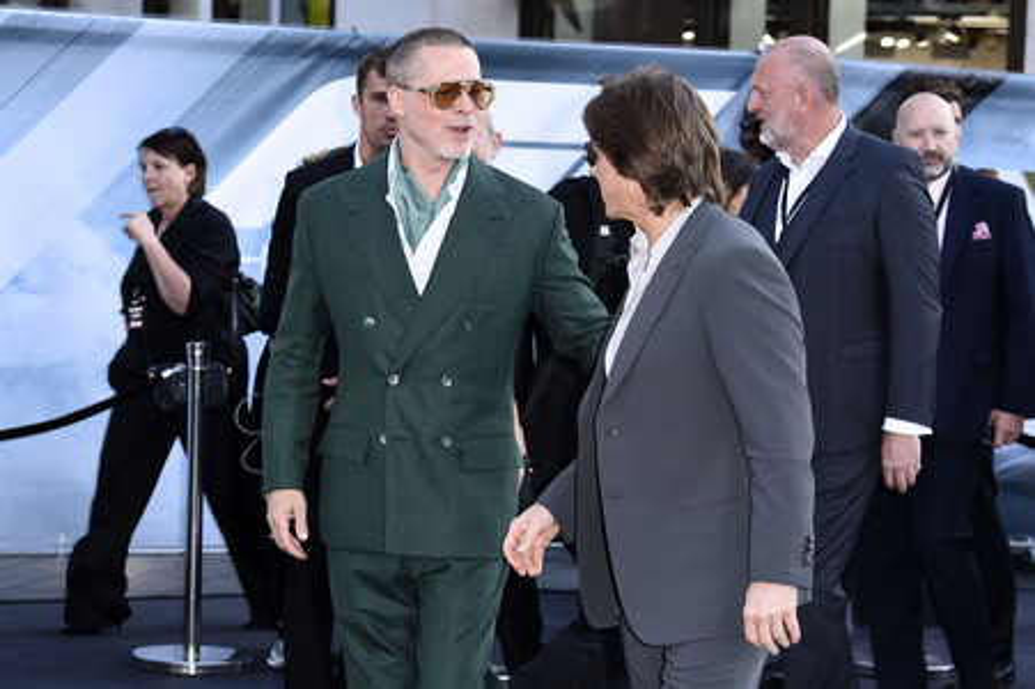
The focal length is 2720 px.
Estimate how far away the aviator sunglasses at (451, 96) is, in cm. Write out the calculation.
Endpoints: (399, 87), (495, 87)
Real size ≈ 17.6 cm
Apparent size = 495 − 399 = 96 px
Depth = focal length × real size / apparent size = 2720 × 17.6 / 96 = 498.7 cm
